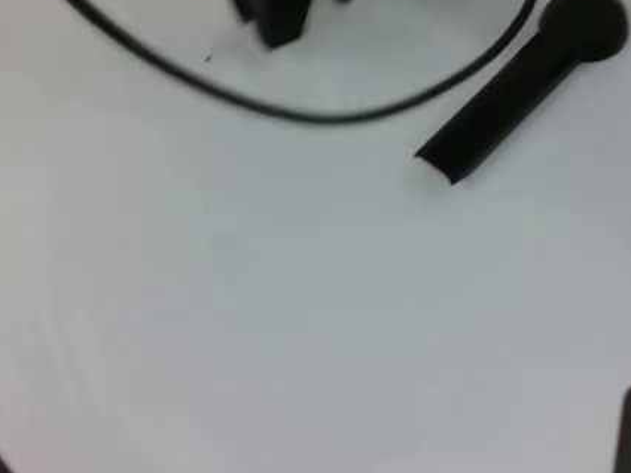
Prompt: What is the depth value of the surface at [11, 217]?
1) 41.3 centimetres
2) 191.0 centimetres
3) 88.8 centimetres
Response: 1

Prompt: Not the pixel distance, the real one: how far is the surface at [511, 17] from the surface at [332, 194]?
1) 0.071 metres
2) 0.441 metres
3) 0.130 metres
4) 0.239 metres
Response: 3

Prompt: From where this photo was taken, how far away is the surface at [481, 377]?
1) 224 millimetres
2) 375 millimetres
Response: 2

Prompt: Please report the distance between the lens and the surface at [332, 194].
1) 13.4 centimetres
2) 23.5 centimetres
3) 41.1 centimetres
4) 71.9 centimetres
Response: 3

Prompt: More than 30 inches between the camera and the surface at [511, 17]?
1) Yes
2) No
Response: 2

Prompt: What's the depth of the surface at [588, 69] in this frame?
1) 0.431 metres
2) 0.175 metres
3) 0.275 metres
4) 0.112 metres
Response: 1

